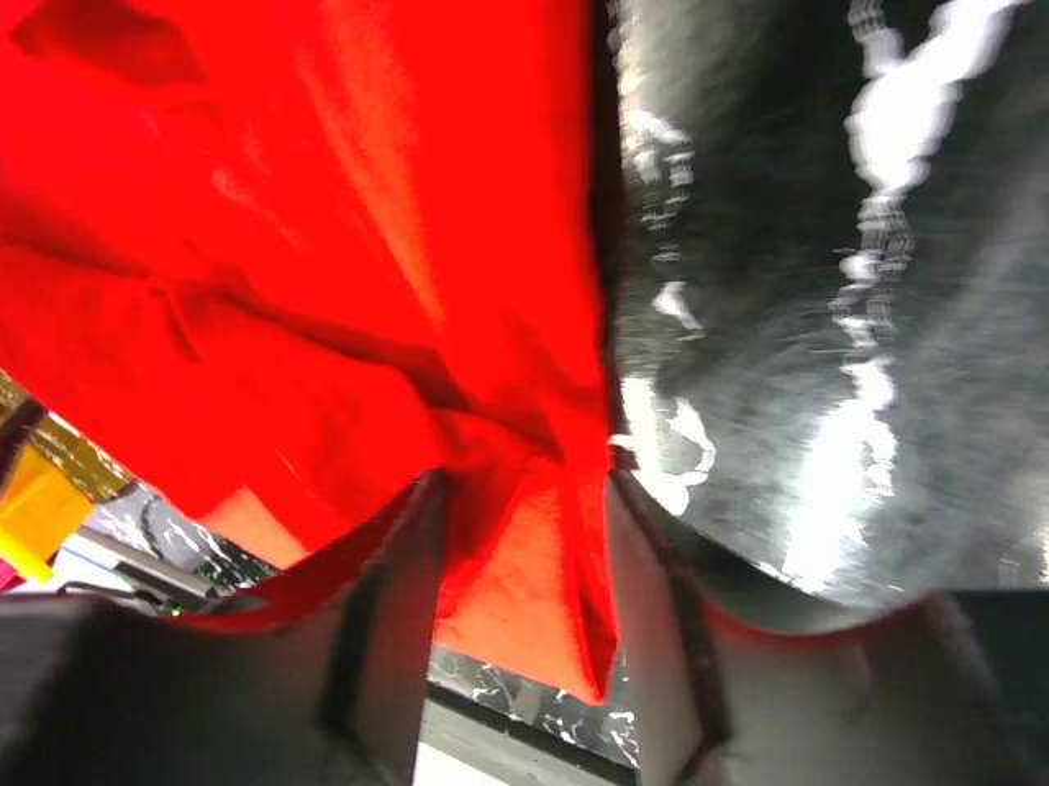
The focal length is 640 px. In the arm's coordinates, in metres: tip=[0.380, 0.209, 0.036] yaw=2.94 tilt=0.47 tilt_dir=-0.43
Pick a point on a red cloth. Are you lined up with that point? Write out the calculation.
Red cloth: at (300, 282)
Going straight down, the gripper lands at: (538, 460)
Gap right in the image ≈ -0.069 m
Gap up in the image ≈ 0.028 m
Image right, in the arm's axes = (cos(yaw), sin(yaw)) = (cos(2.94), sin(2.94)) = (-0.980, 0.200)
Image up, in the arm's axes = (-sin(yaw), cos(yaw)) = (-0.200, -0.980)
Move = gap right · image right + gap up · image up = -0.069 · (-0.980, 0.200) + 0.028 · (-0.200, -0.980) = (0.062, -0.041) m
Target = tip + move = (0.380, 0.209) + (0.062, -0.041) = (0.442, 0.168) m
Length of the move = √(0.062² + (-0.041)²) = 0.074 m
Lined up (within 0.02 m)? 0.074 ≥ 0.02, so no
